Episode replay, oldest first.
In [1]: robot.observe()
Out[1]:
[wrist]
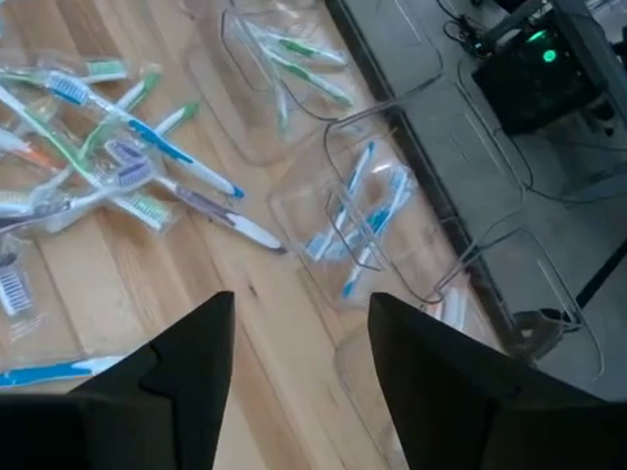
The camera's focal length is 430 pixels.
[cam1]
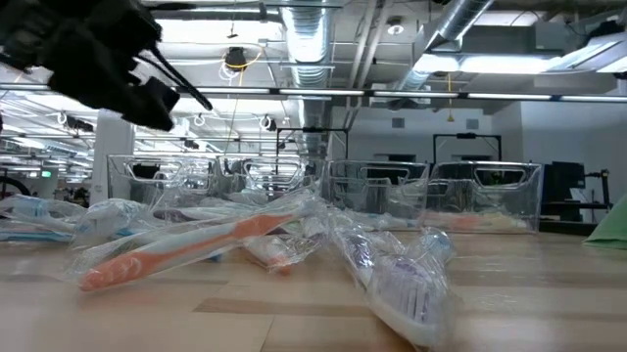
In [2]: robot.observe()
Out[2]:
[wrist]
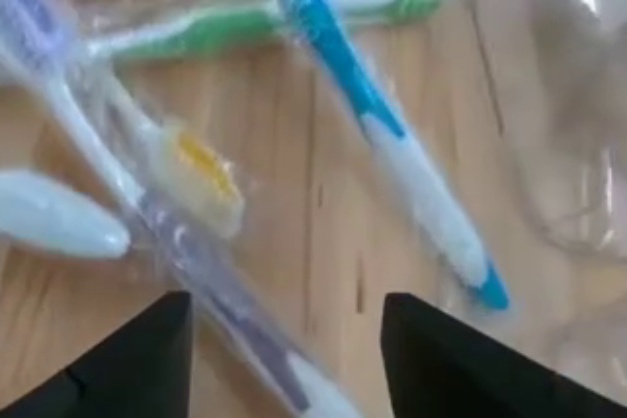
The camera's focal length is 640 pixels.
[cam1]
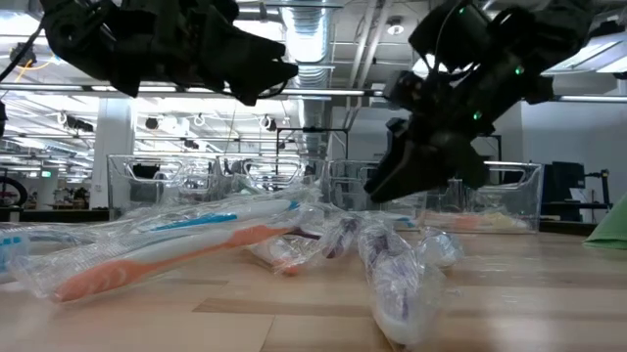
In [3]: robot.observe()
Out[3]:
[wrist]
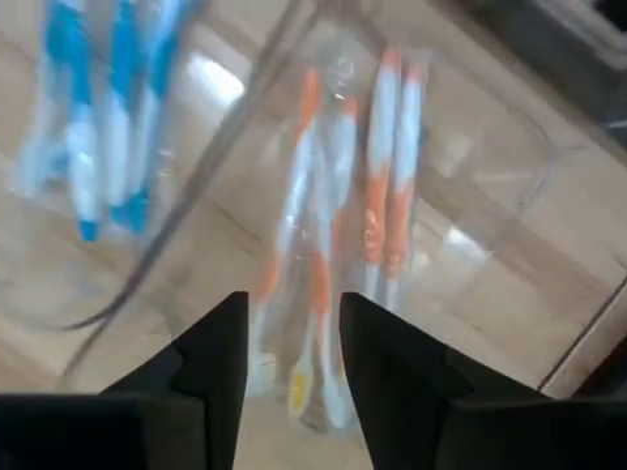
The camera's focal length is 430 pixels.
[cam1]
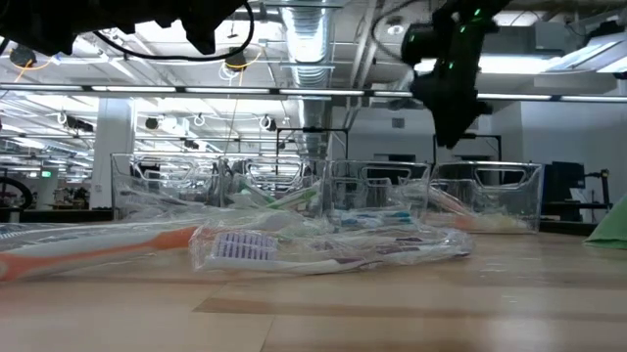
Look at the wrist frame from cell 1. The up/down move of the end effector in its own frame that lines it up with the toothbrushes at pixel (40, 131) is 1.8 centimetres up.
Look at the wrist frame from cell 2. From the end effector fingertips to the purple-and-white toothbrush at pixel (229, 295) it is 5.0 centimetres.
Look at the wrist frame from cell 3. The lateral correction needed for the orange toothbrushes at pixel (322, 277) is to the right.
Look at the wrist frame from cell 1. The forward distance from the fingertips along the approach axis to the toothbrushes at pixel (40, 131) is 23.0 centimetres.
